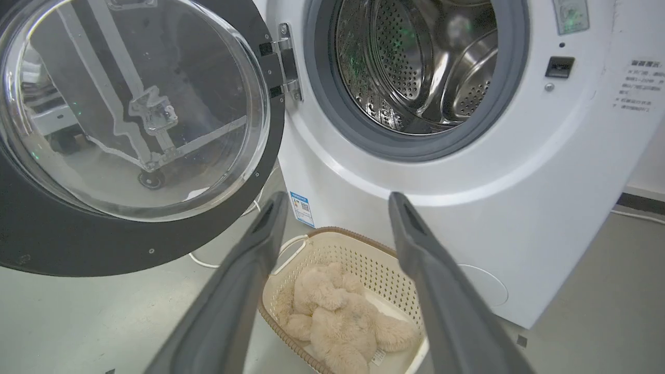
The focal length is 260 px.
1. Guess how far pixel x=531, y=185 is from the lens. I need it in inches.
~12.9 in
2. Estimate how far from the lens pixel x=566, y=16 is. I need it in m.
~0.241 m
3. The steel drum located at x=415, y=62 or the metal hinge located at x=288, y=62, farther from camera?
The steel drum
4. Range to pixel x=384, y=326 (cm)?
~46.1 cm
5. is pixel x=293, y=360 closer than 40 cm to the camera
No
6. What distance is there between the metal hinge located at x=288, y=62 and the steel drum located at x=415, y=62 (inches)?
~15.5 in
